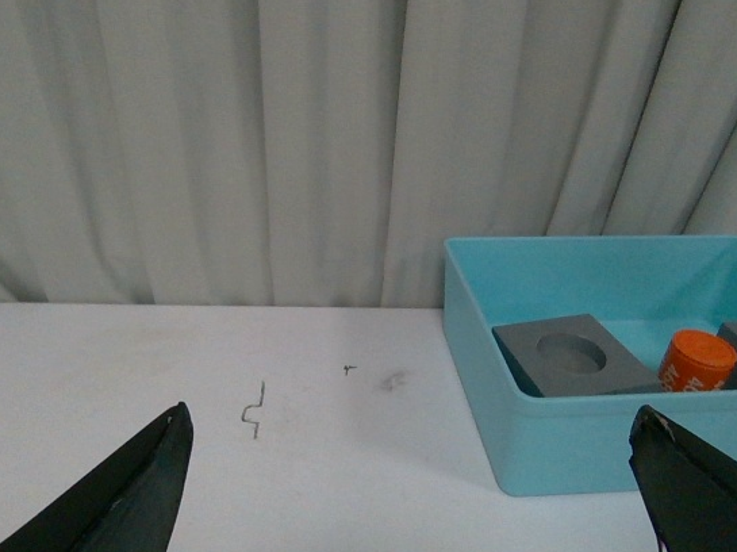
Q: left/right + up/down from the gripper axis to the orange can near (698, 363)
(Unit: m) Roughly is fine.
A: To center the orange can near (698, 363) on the tool axis, the gripper moves 0.25 meters right and 0.17 meters down.
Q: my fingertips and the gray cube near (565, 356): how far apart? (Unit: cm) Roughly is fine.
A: The Euclidean distance from the gripper fingertips to the gray cube near (565, 356) is 36 centimeters.
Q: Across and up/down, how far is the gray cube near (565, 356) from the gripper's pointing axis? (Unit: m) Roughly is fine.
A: Aligning the claw with the gray cube near (565, 356) in the end effector's frame takes 0.16 meters right and 0.18 meters down.
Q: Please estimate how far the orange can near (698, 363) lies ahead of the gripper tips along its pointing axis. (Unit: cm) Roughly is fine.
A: The fingertips would come level with the orange can near (698, 363) after a forward move of 24 centimeters.
